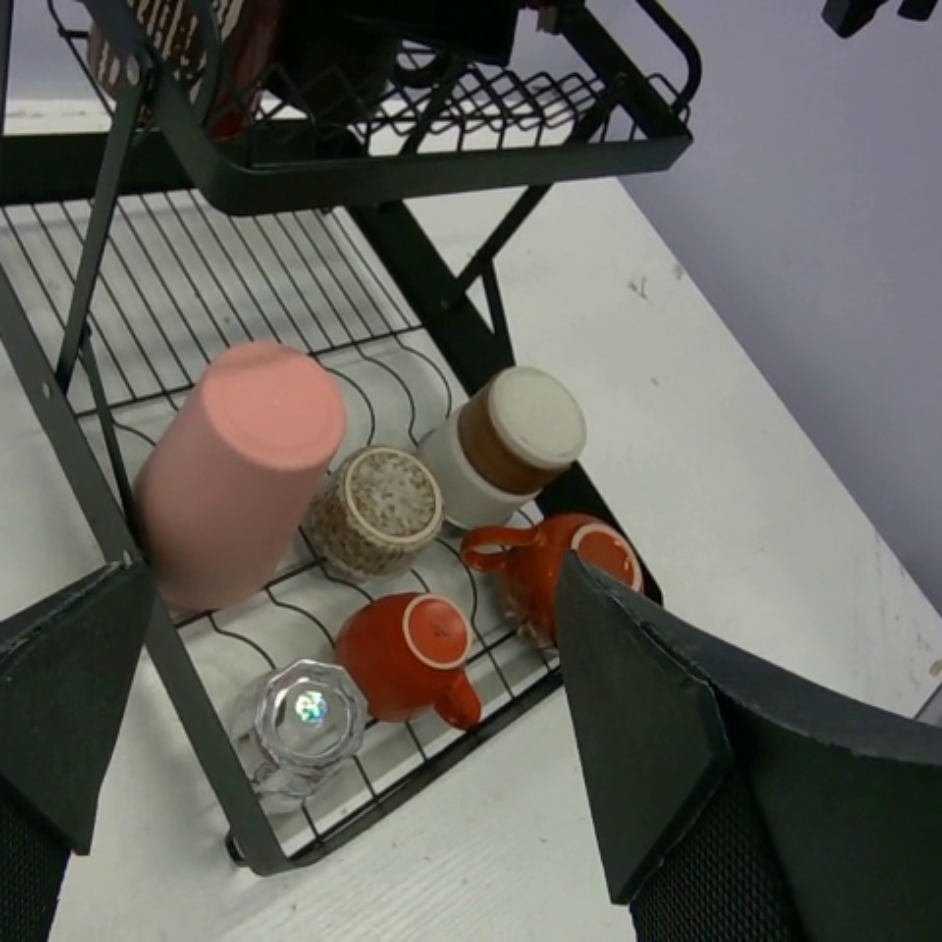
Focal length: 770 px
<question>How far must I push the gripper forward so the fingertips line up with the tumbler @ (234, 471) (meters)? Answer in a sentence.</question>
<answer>The approach-axis offset between the TCP and the tumbler @ (234, 471) is 0.12 m.</answer>
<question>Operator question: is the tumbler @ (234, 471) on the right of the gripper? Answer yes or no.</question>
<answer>no</answer>
